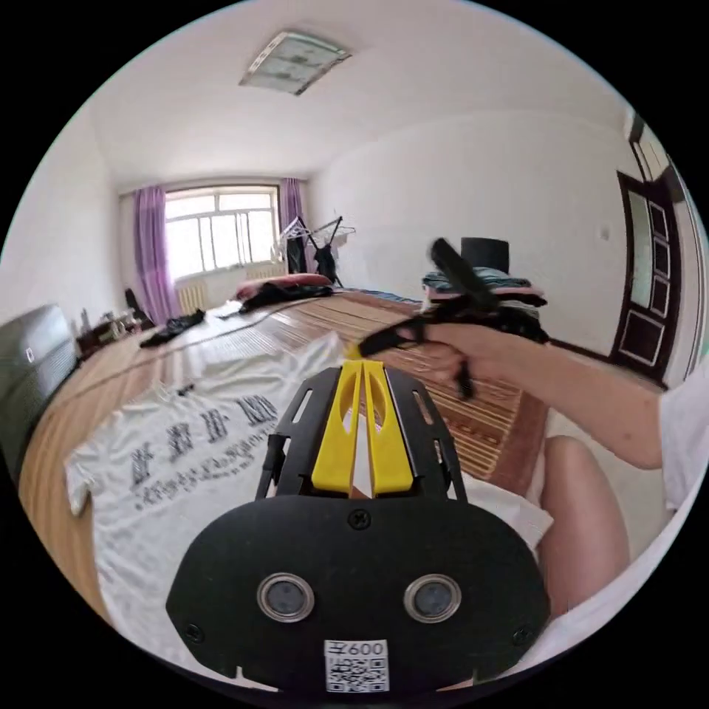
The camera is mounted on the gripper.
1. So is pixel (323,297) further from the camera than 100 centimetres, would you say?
Yes.
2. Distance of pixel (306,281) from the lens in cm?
219 centimetres.
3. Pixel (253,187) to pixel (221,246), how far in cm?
185 centimetres.
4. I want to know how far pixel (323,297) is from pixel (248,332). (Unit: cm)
86 centimetres.
